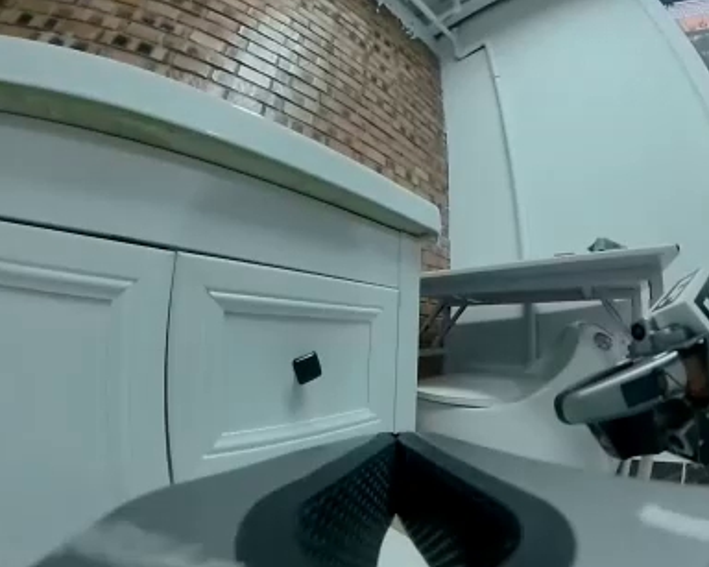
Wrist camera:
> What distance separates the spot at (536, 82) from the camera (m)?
1.08 metres.
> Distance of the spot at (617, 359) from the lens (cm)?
Maybe 48 centimetres.
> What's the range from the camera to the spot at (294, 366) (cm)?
I'd estimate 29 centimetres.
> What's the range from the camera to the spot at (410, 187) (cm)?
120 centimetres.
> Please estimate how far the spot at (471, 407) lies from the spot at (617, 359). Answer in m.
0.38 metres or so.
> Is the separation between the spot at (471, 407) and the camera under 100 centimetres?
Yes.
